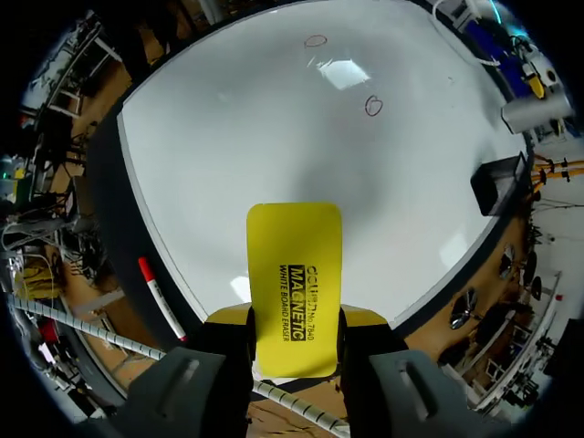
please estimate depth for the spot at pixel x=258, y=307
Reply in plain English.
The spot at pixel x=258, y=307 lies at roughly 3.4 inches from the camera.

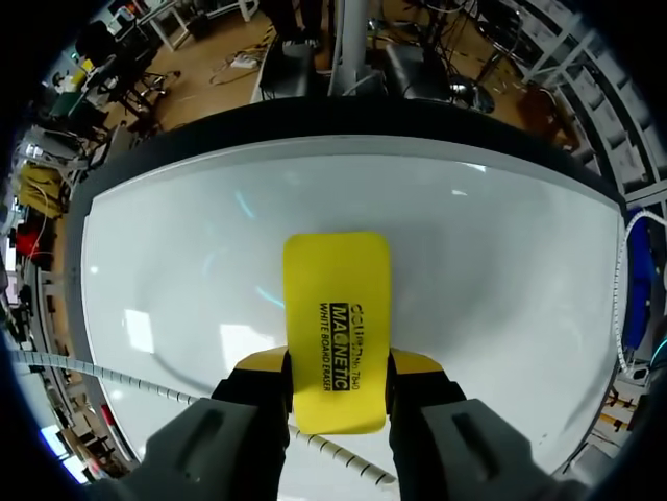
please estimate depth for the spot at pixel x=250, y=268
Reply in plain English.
The spot at pixel x=250, y=268 lies at roughly 4.9 inches from the camera.

